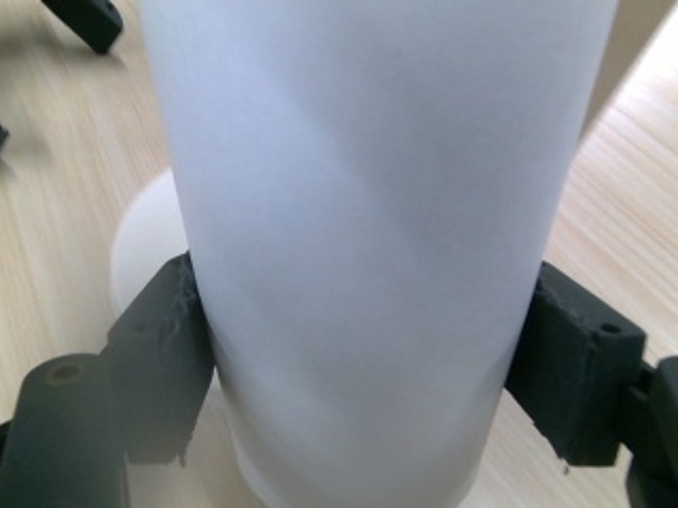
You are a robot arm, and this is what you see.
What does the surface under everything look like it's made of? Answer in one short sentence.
It looks like light-coloured wood or a wood-effect material.

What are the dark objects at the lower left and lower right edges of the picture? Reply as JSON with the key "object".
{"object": "gripper fingers"}

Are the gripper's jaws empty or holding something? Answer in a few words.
holding something

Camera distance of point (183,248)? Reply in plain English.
About 15.1 cm.

